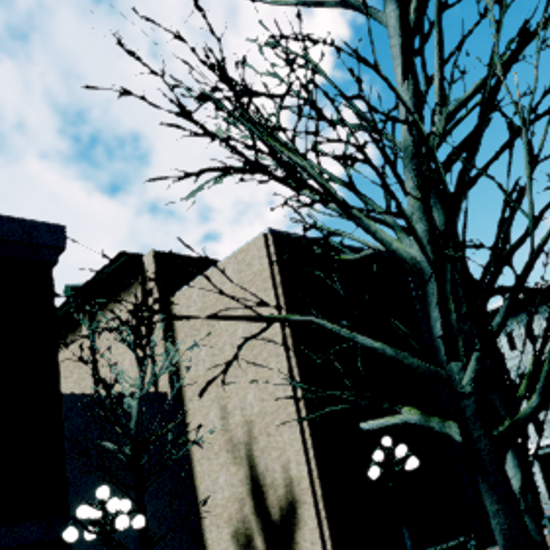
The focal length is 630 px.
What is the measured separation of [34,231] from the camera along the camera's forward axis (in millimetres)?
16178

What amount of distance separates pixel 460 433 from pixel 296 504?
16.1m

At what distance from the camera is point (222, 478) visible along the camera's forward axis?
22.0m

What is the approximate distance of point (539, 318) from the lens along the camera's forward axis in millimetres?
40243

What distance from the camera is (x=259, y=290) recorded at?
21.5 meters

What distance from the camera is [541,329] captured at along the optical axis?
39932 mm

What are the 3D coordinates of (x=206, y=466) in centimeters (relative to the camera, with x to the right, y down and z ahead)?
(-227, 686, 2279)

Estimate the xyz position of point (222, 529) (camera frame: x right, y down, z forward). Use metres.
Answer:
(-1.65, 8.71, 21.68)

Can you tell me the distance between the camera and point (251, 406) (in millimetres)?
21168

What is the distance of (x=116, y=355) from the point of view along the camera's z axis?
27.3 m

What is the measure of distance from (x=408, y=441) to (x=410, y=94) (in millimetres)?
19112

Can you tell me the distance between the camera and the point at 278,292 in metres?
21.1

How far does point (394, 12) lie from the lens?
4.74 metres

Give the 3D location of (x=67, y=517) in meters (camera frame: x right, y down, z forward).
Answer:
(-4.26, 5.18, 14.03)
